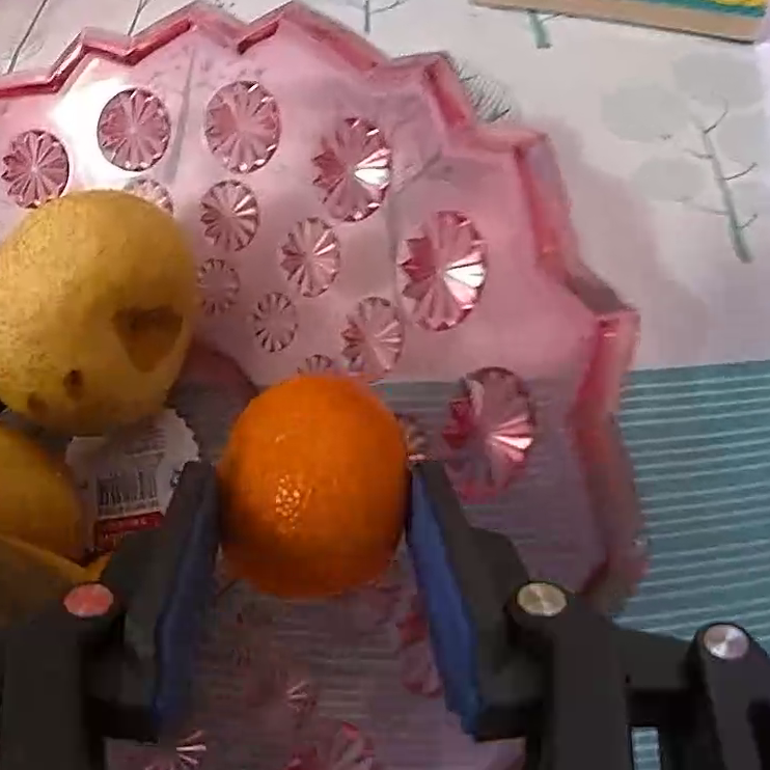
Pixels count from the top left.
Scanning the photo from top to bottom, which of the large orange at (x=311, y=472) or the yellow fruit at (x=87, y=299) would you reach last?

the large orange

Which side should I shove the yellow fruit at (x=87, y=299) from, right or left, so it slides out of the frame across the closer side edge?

right

